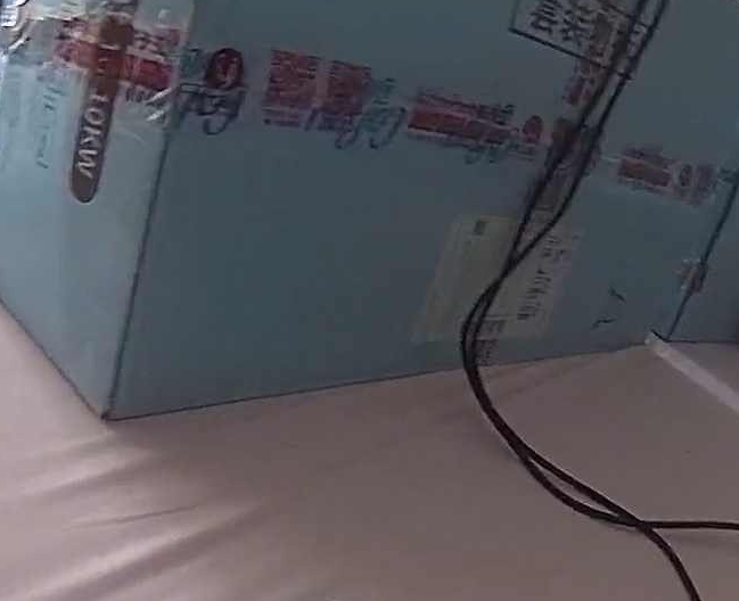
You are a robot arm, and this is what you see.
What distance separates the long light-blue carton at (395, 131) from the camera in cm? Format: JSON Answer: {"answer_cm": 37.5}
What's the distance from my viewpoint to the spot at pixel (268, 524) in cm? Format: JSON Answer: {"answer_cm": 30.9}
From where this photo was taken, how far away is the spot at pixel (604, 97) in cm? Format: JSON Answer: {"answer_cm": 47.9}
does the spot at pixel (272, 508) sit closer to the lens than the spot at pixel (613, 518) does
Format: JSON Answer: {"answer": true}
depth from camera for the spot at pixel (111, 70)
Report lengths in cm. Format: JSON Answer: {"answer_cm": 30.8}
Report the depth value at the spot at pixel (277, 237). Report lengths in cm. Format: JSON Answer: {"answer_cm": 35.6}
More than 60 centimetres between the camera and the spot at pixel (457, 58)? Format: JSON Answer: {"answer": false}
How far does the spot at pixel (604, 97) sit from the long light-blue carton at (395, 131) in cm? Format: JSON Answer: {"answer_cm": 16.9}
